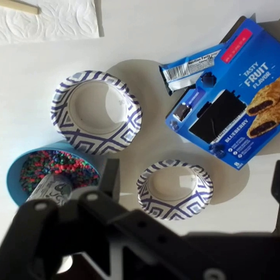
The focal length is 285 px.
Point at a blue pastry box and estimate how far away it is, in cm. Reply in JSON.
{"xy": [240, 91], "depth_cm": 43.0}
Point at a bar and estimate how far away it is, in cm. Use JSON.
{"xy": [191, 68], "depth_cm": 43.3}
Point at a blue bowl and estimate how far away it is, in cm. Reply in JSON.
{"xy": [16, 177], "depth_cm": 51.4}
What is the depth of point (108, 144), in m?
0.502
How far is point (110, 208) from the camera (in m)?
0.108
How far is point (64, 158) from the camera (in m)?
0.505
